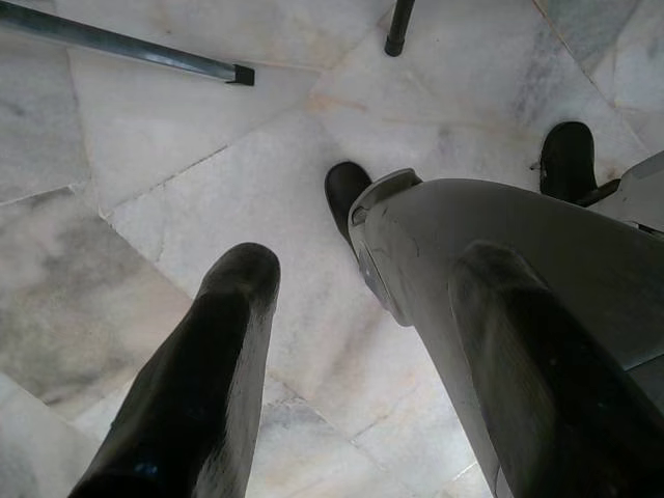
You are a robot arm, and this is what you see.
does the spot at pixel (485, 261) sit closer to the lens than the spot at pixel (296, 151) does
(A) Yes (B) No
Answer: (A) Yes
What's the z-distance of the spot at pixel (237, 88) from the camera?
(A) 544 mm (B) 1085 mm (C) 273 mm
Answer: (A) 544 mm
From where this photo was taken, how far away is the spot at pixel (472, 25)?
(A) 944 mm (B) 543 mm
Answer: (B) 543 mm
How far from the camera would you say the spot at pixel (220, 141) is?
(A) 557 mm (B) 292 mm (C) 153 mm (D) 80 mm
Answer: (A) 557 mm
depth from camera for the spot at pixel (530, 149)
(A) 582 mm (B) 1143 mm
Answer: (A) 582 mm
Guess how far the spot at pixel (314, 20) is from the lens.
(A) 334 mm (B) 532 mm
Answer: (B) 532 mm
